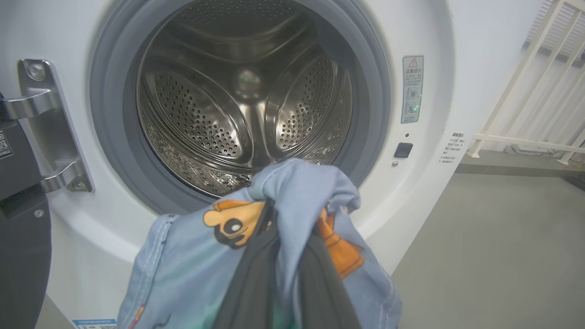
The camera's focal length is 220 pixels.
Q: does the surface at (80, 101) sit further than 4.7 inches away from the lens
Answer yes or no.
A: yes
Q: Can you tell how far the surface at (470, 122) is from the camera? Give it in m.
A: 0.285
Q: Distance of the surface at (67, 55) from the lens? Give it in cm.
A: 18.2
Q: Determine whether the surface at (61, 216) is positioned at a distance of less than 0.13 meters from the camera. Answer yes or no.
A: no
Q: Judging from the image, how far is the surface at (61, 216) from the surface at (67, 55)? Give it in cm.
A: 18.2
